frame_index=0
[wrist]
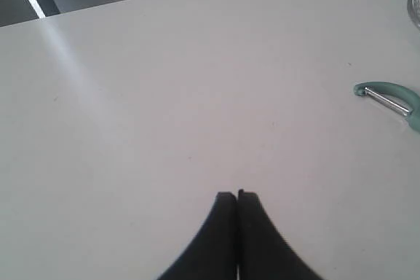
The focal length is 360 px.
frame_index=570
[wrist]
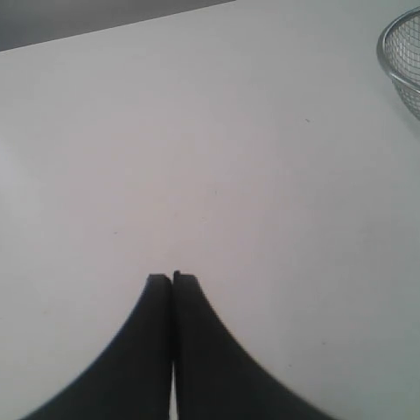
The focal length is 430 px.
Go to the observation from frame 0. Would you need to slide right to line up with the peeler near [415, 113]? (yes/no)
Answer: yes
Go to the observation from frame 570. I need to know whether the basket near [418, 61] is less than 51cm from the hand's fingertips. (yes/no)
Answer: yes
